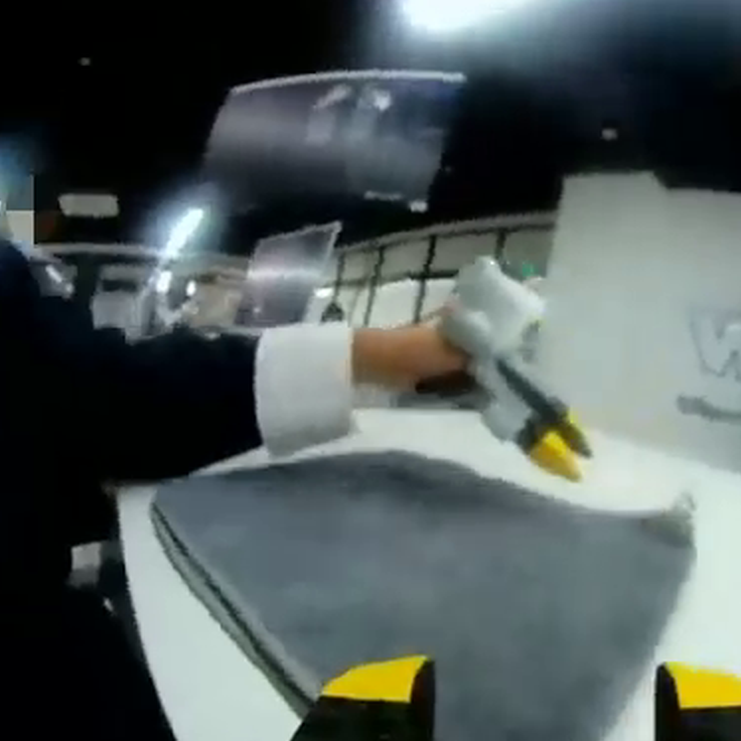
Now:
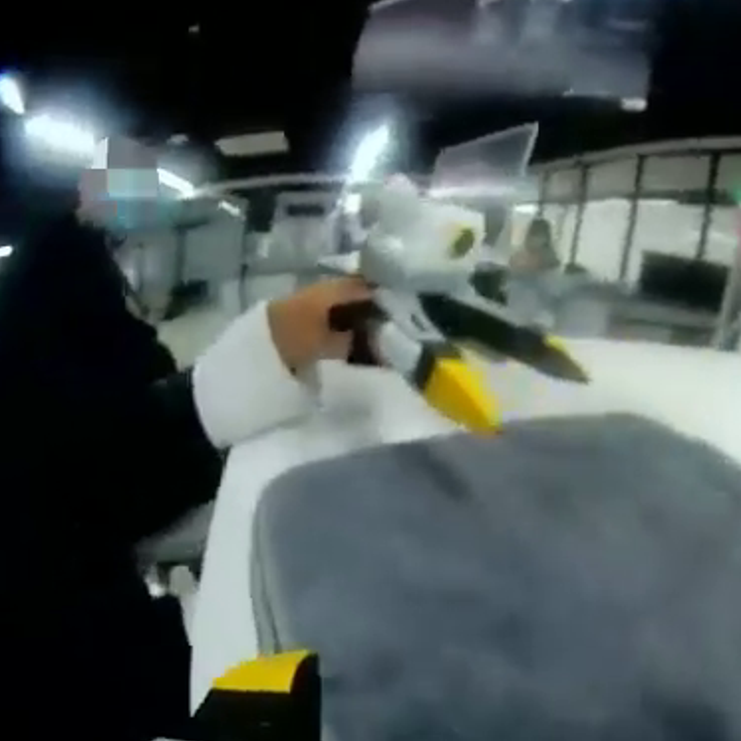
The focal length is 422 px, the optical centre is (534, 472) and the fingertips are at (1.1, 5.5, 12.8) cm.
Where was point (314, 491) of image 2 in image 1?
[196, 497]
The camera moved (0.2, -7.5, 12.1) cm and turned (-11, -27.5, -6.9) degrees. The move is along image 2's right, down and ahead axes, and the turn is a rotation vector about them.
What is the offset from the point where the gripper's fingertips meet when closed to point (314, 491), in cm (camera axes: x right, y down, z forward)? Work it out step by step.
Same point in image 1: (196, 497)
Lens distortion: too large to triangulate
Depth by eye ≈ 19.0 cm
Right of the camera ≈ -11.0 cm
Down from the camera ≈ 0.9 cm
From the fingertips = (right, down, depth) - fingertips = (-11.0, 0.9, 19.0) - (1.1, 5.5, 12.8) = (-12.1, -4.6, 6.2) cm
Between the fingers? no
